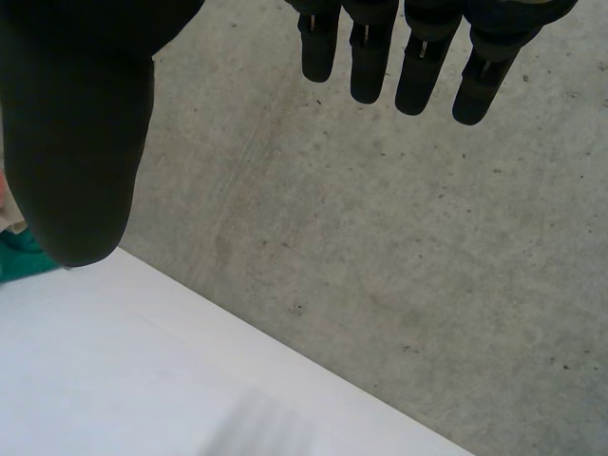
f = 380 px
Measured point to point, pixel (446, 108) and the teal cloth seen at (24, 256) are 0.680 meters apart.
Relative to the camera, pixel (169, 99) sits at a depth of 0.725 meters.
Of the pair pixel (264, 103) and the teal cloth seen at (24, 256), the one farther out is pixel (264, 103).
